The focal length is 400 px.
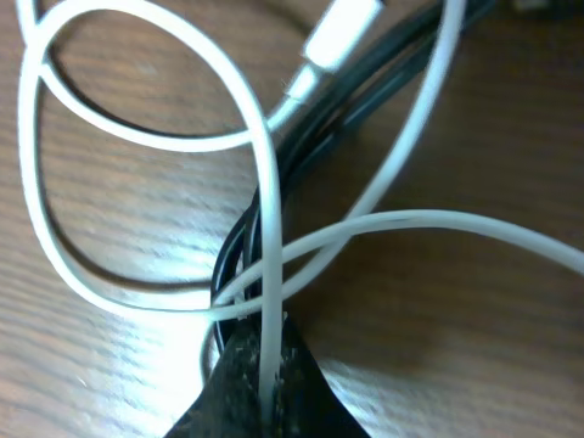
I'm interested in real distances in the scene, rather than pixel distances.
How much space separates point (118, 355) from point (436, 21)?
0.374ft

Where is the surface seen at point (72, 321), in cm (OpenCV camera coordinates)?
(-6.2, 2.9, 10.7)

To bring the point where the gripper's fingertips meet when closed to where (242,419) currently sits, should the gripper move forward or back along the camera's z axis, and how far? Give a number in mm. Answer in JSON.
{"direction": "back", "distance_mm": 38}

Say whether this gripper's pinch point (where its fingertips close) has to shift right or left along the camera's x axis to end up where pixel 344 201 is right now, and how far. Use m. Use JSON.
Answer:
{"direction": "right", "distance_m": 0.021}

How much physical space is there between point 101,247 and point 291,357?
61mm

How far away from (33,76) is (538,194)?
0.407 ft

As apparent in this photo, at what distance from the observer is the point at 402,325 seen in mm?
97

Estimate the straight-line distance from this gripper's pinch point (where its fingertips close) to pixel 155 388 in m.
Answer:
0.035

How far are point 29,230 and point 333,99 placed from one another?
89 mm

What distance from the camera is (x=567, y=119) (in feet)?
0.282

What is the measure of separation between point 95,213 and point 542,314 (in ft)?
0.363

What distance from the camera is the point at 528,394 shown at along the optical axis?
3.78 inches

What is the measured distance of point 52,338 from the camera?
0.108 m

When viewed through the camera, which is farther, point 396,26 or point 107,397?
point 107,397

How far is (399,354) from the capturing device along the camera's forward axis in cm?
9.8

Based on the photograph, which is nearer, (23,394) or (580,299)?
(580,299)

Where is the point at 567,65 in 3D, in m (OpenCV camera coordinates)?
(0.056, -0.031, 0.084)

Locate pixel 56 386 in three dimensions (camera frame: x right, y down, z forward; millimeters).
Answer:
(-70, 50, 111)

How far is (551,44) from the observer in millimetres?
84

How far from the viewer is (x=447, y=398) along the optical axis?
0.098m

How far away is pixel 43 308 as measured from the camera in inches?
4.22

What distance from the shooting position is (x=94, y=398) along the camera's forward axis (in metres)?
0.110

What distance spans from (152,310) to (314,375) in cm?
5.2

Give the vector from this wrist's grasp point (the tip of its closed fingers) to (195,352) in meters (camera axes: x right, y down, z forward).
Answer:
(-0.017, 0.001, 0.009)
